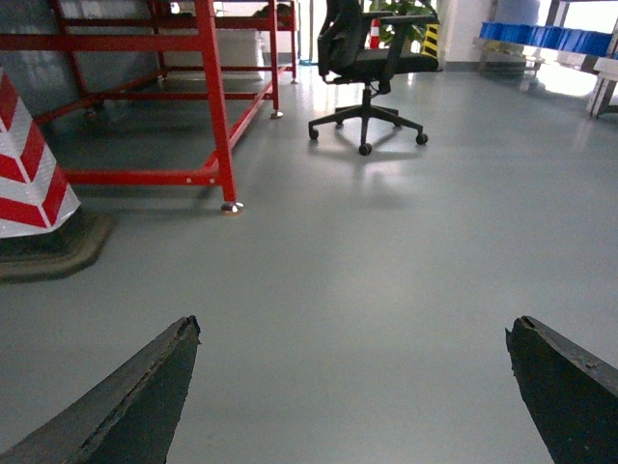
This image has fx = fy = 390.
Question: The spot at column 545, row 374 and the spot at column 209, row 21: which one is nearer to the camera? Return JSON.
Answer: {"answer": "spot at column 545, row 374"}

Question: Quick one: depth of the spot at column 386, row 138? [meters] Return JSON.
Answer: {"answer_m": 2.171}

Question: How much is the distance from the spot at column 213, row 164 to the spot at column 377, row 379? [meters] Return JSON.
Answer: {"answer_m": 1.030}

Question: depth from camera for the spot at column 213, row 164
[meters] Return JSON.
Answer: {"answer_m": 1.472}

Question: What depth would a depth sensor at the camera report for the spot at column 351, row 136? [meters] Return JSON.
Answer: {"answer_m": 2.202}

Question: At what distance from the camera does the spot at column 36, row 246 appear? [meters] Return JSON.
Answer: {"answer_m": 1.094}

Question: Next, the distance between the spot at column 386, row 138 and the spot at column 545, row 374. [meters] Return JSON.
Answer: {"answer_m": 2.198}

